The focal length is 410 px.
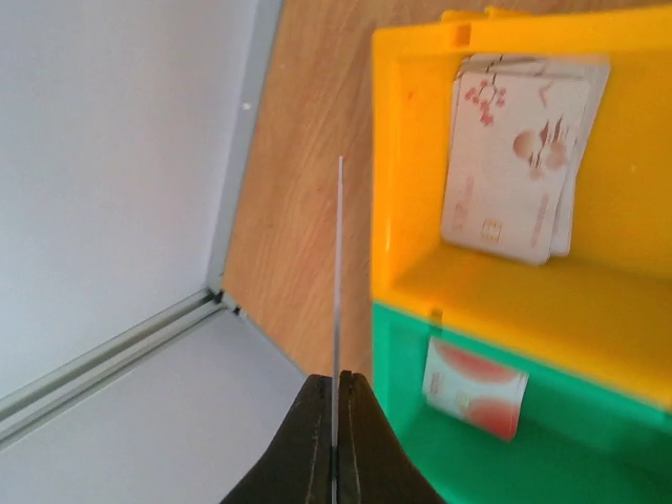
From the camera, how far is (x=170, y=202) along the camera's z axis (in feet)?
1.166

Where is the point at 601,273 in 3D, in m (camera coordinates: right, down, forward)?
(0.127, 0.012, 0.193)

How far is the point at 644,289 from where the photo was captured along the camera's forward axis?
180 millimetres

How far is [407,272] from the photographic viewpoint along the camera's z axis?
0.204m

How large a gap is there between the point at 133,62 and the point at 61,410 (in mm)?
331

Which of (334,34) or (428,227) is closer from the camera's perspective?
(428,227)

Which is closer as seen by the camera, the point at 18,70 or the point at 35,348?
the point at 18,70

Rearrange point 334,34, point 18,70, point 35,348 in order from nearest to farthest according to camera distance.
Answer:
point 18,70, point 334,34, point 35,348

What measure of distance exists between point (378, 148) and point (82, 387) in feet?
1.297

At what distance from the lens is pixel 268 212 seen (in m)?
0.354

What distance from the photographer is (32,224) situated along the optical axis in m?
0.266

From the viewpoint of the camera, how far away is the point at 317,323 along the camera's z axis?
0.372 m

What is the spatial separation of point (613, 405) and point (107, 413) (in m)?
0.425

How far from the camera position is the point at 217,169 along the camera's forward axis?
373mm

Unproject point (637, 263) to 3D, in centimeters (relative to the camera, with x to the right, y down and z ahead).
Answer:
(14.3, 0.7, 19.1)

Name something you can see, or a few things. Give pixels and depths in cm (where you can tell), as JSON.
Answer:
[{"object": "green bin", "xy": [399, 431]}, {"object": "yellow bin", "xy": [420, 284], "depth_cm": 19.7}, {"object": "held card", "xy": [338, 263]}]

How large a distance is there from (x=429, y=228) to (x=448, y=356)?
8.3cm

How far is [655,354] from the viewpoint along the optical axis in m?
0.146
